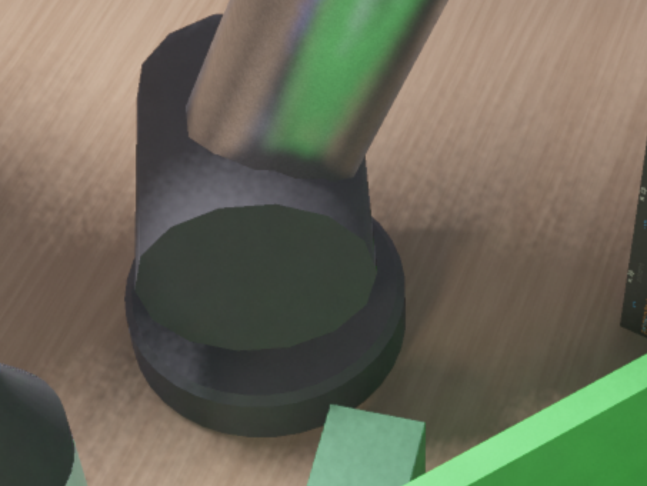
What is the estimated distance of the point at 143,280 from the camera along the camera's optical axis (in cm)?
75.4

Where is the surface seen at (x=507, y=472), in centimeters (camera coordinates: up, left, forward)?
(-9.1, -7.3, 69.5)

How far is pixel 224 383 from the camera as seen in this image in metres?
0.82

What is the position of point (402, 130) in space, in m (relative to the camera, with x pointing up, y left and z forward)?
(0.062, -0.044, 0.960)

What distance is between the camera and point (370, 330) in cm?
83.5

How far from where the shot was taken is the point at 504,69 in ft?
3.23

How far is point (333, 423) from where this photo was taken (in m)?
0.79

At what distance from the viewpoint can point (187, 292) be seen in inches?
30.02

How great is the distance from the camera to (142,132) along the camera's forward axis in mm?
784

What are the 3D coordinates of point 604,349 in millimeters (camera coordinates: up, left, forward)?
(-53, -140, 864)

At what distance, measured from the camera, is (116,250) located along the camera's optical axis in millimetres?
918

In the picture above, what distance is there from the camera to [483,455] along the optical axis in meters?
0.69
